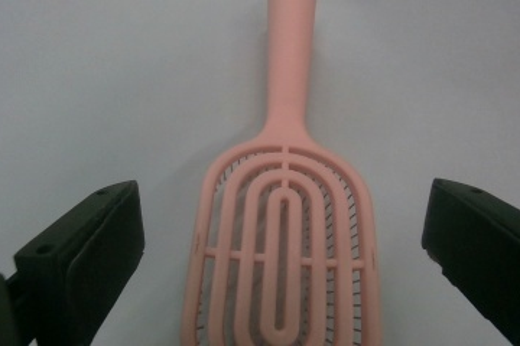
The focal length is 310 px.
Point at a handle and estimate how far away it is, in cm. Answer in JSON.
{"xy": [292, 46], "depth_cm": 17.3}
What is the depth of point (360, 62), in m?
0.213
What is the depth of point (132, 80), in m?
0.194
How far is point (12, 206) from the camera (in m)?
0.160
